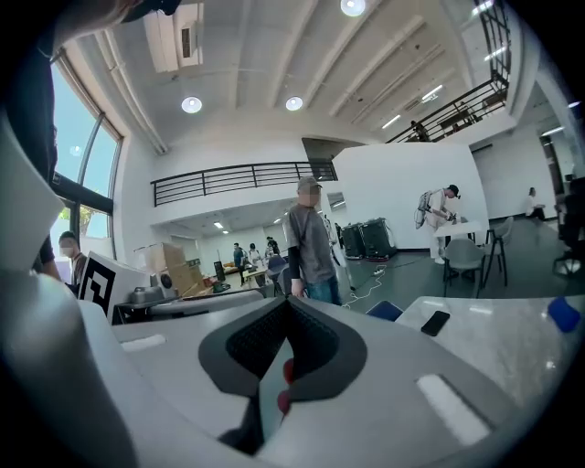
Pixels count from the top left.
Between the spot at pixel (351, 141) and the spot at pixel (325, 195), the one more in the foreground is the spot at pixel (325, 195).
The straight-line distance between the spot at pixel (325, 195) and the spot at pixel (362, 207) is 1.25 metres.
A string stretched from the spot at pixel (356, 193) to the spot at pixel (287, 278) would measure 3.53 metres.
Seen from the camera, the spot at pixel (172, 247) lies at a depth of 1.56 metres.
